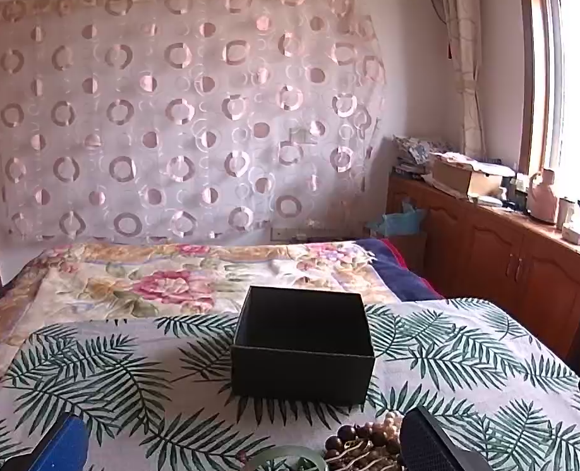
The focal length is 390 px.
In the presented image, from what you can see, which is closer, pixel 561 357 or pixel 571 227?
pixel 561 357

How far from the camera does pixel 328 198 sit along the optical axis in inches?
91.86

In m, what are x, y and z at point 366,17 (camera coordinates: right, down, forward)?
(0.495, -1.348, 2.085)

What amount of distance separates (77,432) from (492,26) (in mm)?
2547

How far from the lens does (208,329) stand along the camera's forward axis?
17.70 inches

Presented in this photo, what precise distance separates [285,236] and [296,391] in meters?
2.022

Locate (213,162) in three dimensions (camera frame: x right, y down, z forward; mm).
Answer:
(-418, -418, 2127)

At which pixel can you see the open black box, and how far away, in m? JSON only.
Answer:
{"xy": [302, 354], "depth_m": 0.319}

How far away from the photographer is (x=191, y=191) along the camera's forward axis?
2140 millimetres

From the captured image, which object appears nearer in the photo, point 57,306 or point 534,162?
point 57,306

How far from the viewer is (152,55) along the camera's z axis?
1862mm

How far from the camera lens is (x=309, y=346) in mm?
432

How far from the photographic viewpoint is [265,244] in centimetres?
233.7

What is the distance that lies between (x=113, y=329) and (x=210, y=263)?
3.225 feet

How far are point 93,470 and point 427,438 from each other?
0.269 m

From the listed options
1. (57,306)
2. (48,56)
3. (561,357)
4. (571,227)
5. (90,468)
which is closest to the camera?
(90,468)

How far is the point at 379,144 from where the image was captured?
7.685ft

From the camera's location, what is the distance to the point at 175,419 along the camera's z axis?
0.988ft
